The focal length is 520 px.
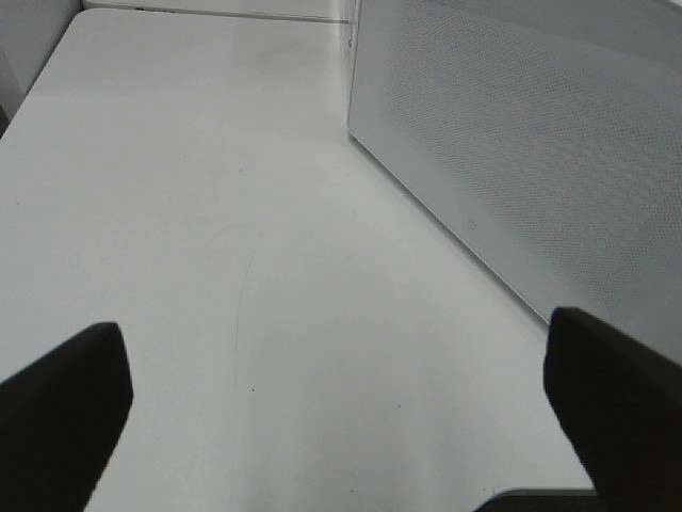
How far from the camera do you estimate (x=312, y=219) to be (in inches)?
18.77

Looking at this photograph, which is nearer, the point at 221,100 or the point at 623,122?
the point at 623,122

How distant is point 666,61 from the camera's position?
0.845 feet

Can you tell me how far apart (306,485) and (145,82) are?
46.7 centimetres

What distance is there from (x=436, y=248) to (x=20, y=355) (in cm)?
33.1

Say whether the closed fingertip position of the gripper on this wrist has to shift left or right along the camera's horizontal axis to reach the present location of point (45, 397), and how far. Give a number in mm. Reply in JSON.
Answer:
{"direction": "left", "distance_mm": 50}

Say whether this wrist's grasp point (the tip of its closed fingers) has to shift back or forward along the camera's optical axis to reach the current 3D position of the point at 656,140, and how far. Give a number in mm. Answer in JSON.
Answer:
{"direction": "forward", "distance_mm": 157}

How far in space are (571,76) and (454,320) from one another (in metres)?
0.198

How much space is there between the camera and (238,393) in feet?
1.201

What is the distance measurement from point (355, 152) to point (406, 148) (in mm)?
82

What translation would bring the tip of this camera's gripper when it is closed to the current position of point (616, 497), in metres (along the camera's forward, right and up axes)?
(-0.023, 0.051, -0.017)

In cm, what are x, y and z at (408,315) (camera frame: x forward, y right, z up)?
(41.5, 5.5, -6.5)

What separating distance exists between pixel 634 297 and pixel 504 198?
0.109 metres

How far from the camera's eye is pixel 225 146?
534 millimetres

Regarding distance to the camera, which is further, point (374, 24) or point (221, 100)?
point (221, 100)

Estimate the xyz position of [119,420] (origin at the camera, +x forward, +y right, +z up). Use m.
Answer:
(0.116, -0.048, -0.041)

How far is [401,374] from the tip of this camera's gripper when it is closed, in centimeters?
27.4

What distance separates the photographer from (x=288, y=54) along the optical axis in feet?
2.149

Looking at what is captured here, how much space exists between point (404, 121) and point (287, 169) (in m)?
0.128

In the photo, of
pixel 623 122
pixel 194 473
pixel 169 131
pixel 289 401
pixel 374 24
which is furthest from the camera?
pixel 169 131

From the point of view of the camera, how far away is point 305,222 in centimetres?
47.3

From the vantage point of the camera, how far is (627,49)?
27.2 cm

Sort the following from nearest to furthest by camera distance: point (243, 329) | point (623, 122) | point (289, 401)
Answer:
point (623, 122) < point (289, 401) < point (243, 329)

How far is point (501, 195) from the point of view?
0.392 meters

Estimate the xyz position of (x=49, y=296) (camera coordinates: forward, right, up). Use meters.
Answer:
(0.409, -0.223, -0.049)

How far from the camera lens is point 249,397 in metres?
0.364
